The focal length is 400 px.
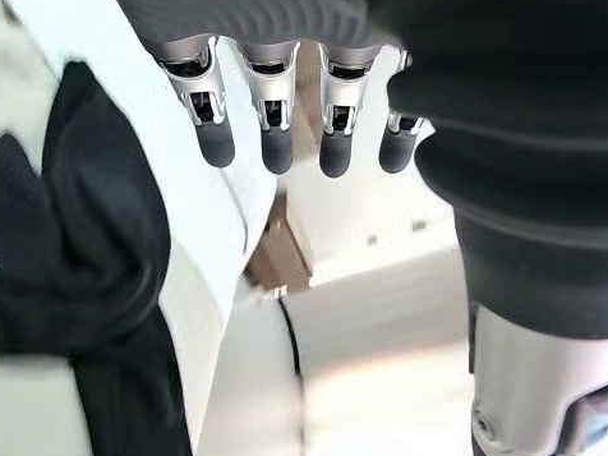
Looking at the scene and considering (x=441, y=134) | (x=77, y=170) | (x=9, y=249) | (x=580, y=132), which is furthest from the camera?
(x=77, y=170)

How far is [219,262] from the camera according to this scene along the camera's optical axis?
0.775 meters

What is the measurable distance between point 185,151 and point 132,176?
0.295 metres

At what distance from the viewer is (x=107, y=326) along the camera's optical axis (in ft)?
1.210

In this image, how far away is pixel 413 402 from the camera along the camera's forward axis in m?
2.237

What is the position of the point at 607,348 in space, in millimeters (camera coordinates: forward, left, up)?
(84, -64, -25)

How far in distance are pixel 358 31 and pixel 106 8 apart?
706 mm

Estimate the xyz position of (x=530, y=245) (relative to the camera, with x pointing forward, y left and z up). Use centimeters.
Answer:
(7.1, -4.0, -0.3)

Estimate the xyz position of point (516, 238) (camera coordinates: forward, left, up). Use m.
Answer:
(0.069, -0.037, -0.002)

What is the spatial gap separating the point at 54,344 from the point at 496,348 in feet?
1.150

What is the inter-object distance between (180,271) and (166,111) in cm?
32.3

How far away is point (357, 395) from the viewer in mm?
2354

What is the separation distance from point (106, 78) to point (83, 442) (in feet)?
1.512

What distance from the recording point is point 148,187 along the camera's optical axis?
528 mm

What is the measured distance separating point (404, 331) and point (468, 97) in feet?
8.522

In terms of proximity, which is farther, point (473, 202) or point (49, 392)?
point (49, 392)

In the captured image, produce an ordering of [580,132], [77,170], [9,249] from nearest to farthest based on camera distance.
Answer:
[580,132]
[9,249]
[77,170]

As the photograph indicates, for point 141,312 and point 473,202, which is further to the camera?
point 141,312

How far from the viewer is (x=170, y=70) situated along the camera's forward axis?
4.76 inches

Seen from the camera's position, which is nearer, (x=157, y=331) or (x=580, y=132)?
(x=580, y=132)

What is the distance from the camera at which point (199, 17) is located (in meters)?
0.084

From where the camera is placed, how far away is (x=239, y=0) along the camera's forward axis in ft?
0.249

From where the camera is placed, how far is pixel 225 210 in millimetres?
919
